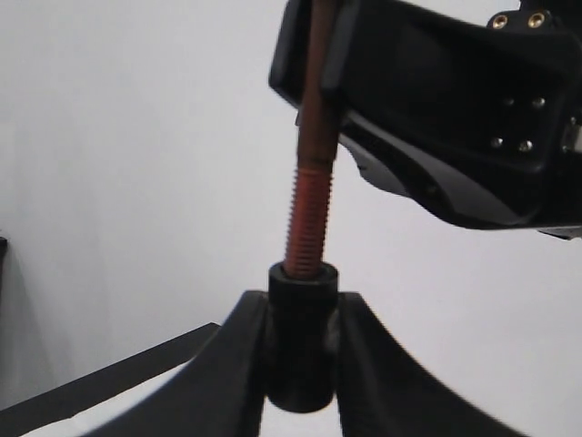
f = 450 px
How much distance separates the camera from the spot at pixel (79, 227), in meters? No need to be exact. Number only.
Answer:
1.07
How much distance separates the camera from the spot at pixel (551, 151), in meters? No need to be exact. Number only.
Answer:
0.12
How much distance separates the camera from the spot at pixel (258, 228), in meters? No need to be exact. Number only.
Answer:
0.82
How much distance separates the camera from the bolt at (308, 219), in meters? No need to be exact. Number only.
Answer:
0.10
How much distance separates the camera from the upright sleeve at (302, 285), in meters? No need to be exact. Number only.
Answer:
0.10
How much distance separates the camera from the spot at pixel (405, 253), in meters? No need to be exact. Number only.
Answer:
0.69
